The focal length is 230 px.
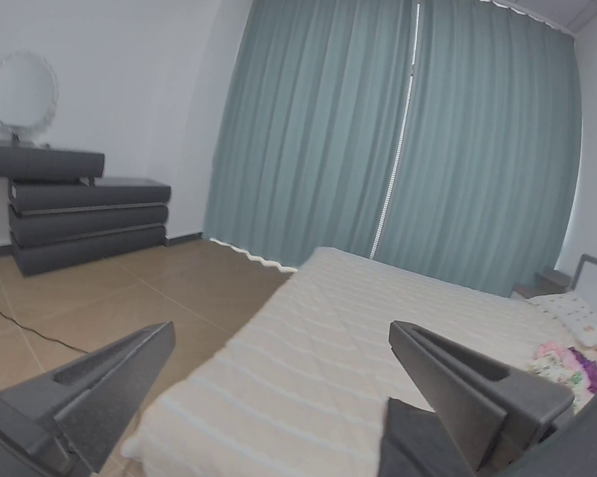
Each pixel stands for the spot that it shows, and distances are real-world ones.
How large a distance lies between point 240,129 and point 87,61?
1.428 m

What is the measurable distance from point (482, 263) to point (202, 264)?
7.507ft

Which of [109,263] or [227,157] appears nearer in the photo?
[109,263]

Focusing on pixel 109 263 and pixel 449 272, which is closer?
pixel 109 263

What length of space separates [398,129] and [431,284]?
3.833 feet

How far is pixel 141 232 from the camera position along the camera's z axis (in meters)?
1.639

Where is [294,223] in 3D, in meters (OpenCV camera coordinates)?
(-0.038, -0.135, 2.080)

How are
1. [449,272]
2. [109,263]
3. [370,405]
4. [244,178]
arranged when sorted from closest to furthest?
[370,405] < [109,263] < [449,272] < [244,178]

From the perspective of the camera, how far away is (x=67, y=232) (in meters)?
1.047

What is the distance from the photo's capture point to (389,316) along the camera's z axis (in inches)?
34.39

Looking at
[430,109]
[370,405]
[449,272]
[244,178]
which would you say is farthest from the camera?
[244,178]

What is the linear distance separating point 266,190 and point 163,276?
114.4 centimetres

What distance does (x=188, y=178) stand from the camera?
1.938 m

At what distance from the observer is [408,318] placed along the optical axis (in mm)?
875

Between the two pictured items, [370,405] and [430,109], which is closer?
[370,405]

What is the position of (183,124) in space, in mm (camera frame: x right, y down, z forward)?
(-950, -934, 1664)

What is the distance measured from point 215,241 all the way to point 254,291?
0.954 m

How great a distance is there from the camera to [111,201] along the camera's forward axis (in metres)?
1.312

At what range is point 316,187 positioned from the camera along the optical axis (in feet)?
6.419

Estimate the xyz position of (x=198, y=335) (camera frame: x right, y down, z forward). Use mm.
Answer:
(-499, 505, 1093)

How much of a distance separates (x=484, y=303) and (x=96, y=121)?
289.9cm

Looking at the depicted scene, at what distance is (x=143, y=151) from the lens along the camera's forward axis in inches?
69.04

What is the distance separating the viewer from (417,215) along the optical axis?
1.747 metres
